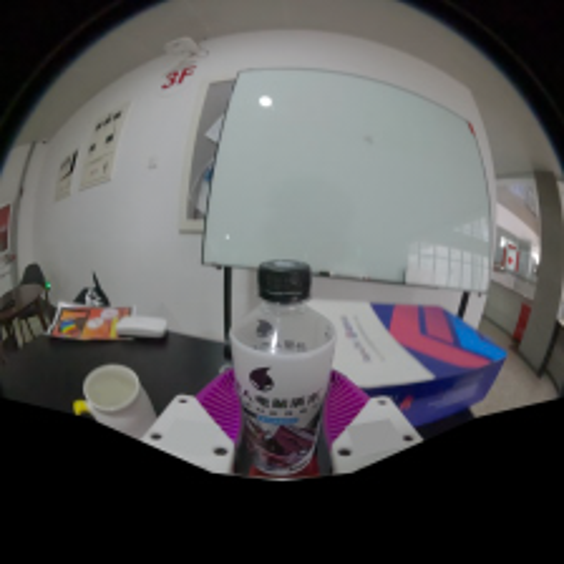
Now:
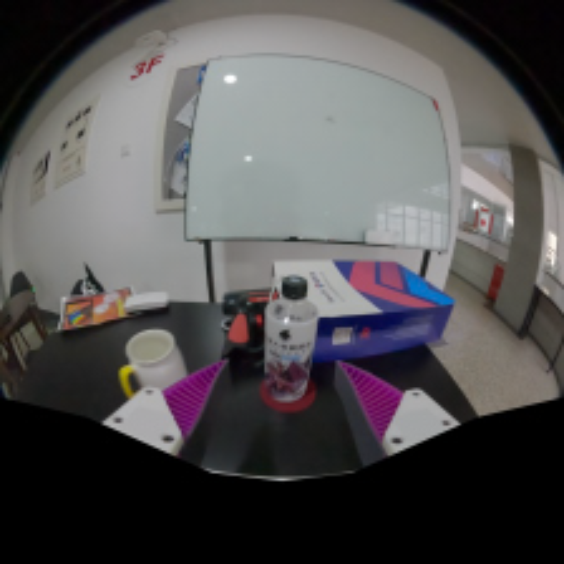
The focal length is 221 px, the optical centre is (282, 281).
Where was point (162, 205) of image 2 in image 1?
[186, 224]
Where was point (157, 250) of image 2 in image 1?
[177, 272]
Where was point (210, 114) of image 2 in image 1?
[238, 127]
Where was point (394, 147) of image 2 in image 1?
[435, 174]
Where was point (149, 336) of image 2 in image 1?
[118, 373]
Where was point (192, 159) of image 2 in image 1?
[216, 175]
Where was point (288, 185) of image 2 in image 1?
[321, 211]
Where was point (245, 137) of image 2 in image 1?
[275, 154]
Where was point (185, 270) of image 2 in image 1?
[204, 297]
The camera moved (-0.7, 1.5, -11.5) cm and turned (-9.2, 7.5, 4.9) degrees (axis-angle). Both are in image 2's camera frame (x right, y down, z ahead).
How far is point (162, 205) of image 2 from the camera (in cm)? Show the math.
In image 1: (186, 224)
Lens distortion: too large to triangulate
Depth ≈ 110.7 cm
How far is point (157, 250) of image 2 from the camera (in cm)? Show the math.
In image 1: (177, 272)
Lens distortion: too large to triangulate
Depth ≈ 124.1 cm
